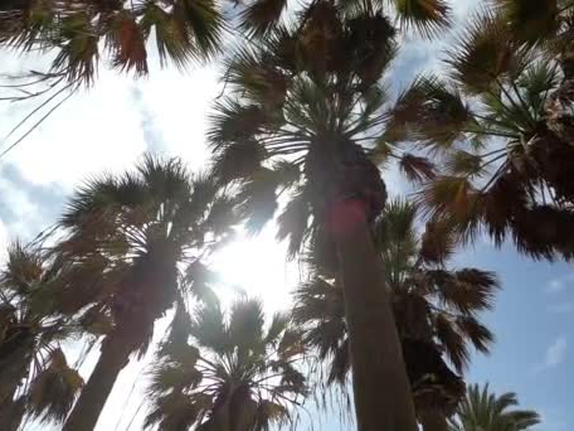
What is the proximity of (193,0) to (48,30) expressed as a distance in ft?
8.17

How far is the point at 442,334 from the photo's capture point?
1026cm

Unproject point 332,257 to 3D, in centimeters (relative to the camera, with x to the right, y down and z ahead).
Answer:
(74, 67, 811)

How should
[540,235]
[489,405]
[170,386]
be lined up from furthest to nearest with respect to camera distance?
[489,405], [170,386], [540,235]

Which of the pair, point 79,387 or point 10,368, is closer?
point 10,368

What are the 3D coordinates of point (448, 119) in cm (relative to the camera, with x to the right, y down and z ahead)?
(246, -147, 761)

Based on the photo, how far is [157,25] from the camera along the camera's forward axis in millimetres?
7382

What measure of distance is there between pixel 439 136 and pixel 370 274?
3.19 meters

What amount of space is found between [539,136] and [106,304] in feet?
25.5

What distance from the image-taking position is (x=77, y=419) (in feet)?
26.0

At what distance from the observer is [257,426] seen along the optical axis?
11486 mm

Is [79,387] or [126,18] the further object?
[79,387]

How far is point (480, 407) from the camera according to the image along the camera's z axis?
65.4ft

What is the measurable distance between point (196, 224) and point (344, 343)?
3.77 meters

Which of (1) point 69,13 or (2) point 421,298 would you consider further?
(2) point 421,298

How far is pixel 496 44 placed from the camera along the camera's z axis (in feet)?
23.0

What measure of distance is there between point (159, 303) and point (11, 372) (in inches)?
95.3

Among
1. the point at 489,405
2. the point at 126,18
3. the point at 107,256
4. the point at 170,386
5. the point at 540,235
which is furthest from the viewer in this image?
the point at 489,405

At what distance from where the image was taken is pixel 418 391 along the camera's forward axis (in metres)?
7.66

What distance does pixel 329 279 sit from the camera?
10519 millimetres

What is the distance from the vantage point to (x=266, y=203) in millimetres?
8903

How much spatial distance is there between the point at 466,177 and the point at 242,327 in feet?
20.7

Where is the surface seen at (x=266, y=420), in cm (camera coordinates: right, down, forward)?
(-47, 473, 1188)
